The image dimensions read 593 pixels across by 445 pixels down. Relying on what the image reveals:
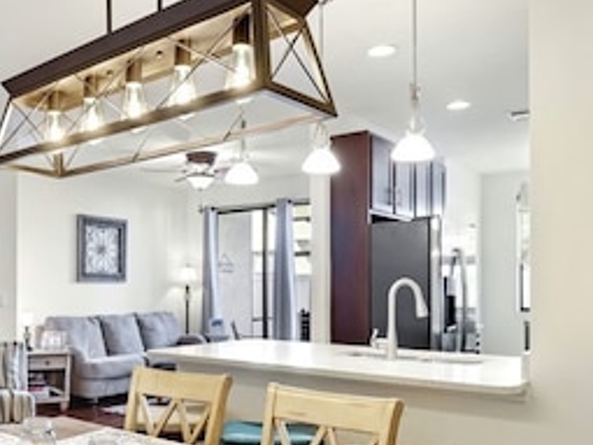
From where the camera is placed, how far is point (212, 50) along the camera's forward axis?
169 cm

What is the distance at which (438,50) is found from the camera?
13.2 ft

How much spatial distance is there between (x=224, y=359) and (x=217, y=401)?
38.4 inches

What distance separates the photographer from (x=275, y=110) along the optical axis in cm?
435

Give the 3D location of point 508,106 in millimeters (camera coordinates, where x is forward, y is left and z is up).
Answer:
(5262, -1560, 864)

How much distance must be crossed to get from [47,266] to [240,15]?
6201 millimetres

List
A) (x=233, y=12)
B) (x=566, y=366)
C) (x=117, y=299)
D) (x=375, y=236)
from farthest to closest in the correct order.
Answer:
(x=117, y=299), (x=375, y=236), (x=566, y=366), (x=233, y=12)

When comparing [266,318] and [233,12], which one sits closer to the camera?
[233,12]

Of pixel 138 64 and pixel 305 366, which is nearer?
pixel 138 64

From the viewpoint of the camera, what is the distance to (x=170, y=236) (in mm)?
8690

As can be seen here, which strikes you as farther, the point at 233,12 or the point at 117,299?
the point at 117,299

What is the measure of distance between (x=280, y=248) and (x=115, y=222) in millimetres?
2172

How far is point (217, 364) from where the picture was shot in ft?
10.5

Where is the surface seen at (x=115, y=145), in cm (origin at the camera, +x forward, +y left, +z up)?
(550, 168, 69)

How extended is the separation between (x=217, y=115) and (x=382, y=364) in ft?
9.48

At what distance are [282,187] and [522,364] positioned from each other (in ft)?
18.3

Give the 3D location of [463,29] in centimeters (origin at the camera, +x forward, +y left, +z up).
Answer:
(373, -86, 103)

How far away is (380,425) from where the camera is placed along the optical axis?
1818 millimetres

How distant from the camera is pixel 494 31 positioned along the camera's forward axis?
3781 millimetres

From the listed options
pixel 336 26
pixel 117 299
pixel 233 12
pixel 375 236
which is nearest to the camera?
pixel 233 12

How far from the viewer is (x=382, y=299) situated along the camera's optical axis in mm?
4887

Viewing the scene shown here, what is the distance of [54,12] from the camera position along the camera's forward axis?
316 centimetres

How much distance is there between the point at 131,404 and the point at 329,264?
291 cm
